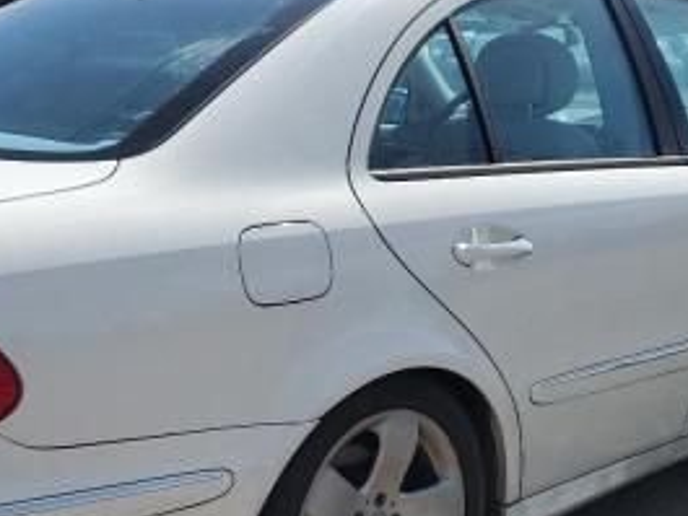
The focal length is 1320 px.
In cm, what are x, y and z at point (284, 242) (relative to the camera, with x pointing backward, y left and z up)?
(-255, 12, 3)

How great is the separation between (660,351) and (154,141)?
1.57 metres

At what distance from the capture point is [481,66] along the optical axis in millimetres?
3183

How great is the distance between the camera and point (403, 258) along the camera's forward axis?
2.75 meters

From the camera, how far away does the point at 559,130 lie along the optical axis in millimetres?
3344

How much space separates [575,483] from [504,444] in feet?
1.23

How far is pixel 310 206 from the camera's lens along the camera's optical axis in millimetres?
2629

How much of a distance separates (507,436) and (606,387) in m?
0.38

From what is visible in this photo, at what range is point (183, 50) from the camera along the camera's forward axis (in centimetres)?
289

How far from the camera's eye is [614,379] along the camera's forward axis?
3.33m

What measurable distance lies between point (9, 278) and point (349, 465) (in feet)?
3.06

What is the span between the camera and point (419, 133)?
2.97 meters

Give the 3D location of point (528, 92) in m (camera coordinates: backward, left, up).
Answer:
(-3.31, -0.45, 0.40)

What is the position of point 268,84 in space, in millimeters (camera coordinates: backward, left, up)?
(-2715, 155, 352)

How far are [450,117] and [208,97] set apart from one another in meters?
0.65

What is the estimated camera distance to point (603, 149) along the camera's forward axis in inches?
135

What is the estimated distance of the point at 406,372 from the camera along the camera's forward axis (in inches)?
110

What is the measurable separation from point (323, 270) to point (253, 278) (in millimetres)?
178
